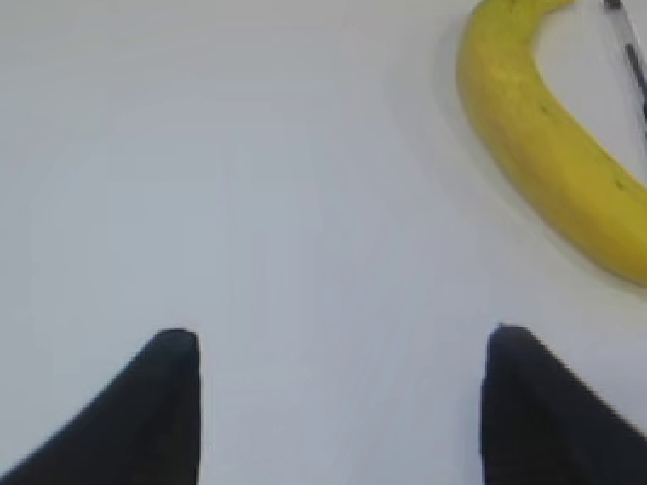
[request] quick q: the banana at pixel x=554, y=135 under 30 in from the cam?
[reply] Yes
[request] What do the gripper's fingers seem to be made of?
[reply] Black plastic or rubber
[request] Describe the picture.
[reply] Two dark gripper fingers are open above a plain whitish surface, with a yellow banana and part of a thin dark object at the upper right.
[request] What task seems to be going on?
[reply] Possibly picking up a banana
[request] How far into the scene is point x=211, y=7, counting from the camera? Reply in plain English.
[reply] It's 18.8 in away.
